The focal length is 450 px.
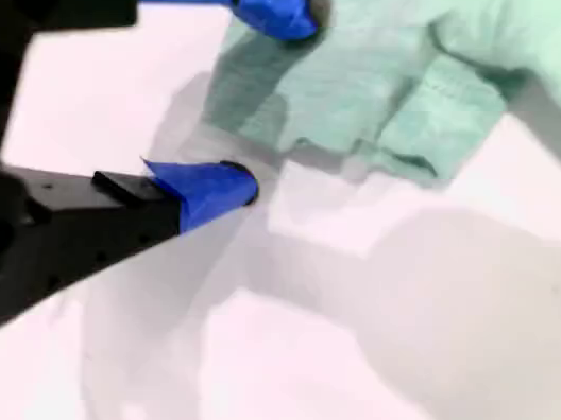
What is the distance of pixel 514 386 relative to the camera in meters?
0.078

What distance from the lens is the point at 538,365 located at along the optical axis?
0.076 m

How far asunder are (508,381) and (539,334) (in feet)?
0.035

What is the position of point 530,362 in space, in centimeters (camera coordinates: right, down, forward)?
(4.2, 2.8, 7.7)

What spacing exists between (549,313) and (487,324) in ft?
0.034

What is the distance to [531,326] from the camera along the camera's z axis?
0.077 metres

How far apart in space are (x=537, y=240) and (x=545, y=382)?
26 millimetres

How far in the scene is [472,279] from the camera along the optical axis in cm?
8.3

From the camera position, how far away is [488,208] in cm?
8.1

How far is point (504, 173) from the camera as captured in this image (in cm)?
8.0

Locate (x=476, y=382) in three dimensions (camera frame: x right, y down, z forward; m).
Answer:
(0.035, 0.034, 0.082)

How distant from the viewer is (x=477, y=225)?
0.270 feet

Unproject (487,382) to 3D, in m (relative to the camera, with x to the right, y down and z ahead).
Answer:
(0.037, 0.034, 0.081)

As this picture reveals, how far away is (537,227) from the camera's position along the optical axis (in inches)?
3.01

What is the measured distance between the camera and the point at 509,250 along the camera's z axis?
0.259 ft
